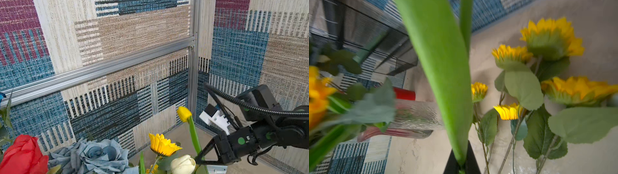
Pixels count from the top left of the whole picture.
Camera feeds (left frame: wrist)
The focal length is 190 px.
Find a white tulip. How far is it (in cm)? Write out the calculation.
Pixel: (182, 166)
Opposite edges: (171, 173), (195, 163)
Apparent size = √((195 - 171)² + (173 - 163)²) = 26 px
True size ≈ 4.4 cm
Distance from the camera = focal length · true size / apparent size = 190 · 4.4 / 26 = 32.2 cm
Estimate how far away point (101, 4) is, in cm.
51.6
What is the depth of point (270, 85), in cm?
67.7
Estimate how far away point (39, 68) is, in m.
0.470
